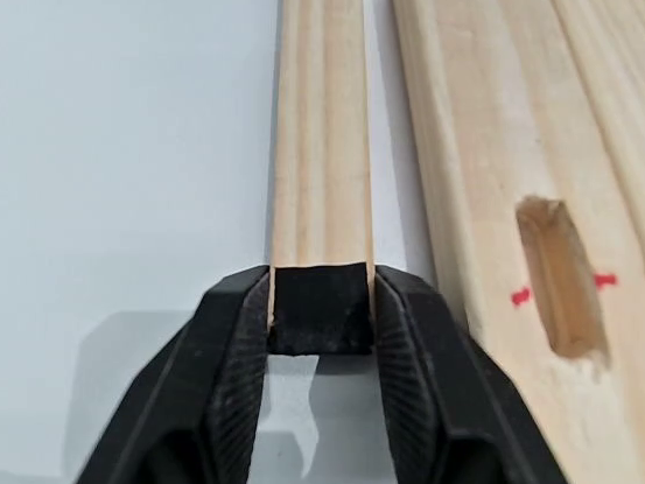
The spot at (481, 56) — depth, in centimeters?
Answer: Approximately 11.8 cm.
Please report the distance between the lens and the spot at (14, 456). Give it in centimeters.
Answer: Approximately 9.3 cm.
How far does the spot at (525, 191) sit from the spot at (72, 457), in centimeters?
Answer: Approximately 14.3 cm.
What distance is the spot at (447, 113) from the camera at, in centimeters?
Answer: Approximately 10.9 cm.
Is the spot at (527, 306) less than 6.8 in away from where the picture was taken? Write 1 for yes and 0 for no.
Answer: 1
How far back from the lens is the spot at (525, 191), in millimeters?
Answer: Approximately 98 mm.
